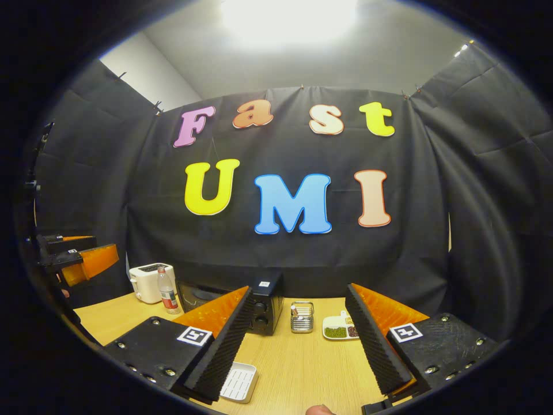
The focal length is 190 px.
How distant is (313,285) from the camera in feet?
2.48

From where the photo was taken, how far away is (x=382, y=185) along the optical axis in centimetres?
76.4

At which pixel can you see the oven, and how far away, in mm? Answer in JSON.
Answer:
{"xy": [266, 305], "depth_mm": 452}

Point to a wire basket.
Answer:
(301, 317)

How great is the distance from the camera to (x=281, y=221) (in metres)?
0.82

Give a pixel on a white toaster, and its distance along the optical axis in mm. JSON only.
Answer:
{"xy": [147, 282], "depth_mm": 553}

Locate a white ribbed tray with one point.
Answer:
(240,382)

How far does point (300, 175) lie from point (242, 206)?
31.9cm

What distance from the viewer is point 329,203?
2.624 feet

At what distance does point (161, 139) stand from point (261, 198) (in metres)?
0.91

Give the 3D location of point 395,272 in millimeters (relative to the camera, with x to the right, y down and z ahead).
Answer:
(544, 347, 682)

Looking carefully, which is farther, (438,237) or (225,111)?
(225,111)

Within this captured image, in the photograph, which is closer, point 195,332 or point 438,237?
point 195,332

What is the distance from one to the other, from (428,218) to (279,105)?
1072mm

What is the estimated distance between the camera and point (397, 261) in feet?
2.27

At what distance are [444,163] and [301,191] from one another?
2.463 ft

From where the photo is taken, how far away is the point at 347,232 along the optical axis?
2.509 feet

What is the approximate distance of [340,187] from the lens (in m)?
0.80

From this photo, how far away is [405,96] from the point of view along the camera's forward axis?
0.81m

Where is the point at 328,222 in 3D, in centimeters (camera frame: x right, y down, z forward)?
(22.6, 7.6, 78.7)

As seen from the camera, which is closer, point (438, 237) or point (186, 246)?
point (438, 237)
